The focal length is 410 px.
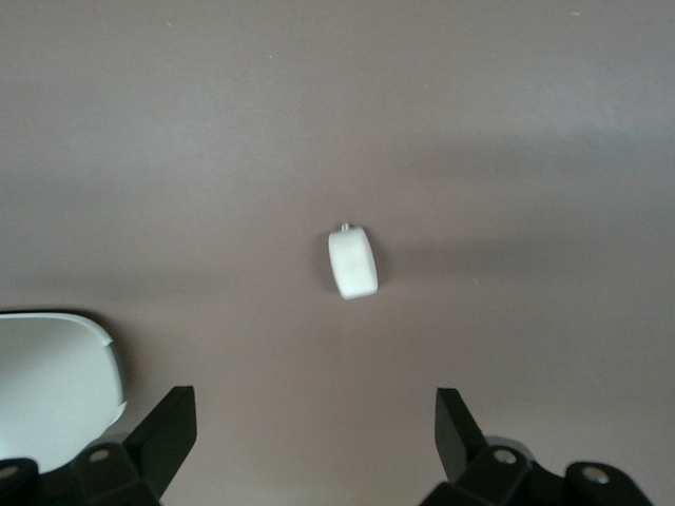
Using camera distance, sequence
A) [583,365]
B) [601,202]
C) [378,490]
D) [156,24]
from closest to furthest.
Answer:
1. [156,24]
2. [601,202]
3. [583,365]
4. [378,490]

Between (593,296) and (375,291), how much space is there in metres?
0.215

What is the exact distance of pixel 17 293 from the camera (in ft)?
1.348

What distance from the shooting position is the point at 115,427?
0.451 meters

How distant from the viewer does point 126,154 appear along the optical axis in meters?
0.373

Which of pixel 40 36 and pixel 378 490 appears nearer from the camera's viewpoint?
pixel 40 36

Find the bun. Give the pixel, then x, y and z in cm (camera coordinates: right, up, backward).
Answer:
[352,264], at (1.1, -0.6, -36.0)

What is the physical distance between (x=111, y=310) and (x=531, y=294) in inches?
16.62

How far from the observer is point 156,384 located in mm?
435

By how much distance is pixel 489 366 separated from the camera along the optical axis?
42.2cm

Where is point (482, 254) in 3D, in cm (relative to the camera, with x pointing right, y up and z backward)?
(13.6, 0.3, -39.2)

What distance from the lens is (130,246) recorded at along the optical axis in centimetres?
39.6

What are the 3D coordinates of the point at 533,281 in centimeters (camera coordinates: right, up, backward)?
(18.8, -2.4, -39.8)

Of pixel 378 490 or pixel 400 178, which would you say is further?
pixel 378 490

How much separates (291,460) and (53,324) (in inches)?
11.16

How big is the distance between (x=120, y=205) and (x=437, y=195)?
0.978 ft

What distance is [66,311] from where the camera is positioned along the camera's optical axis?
41.5 cm

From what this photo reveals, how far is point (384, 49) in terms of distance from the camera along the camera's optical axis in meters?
0.347
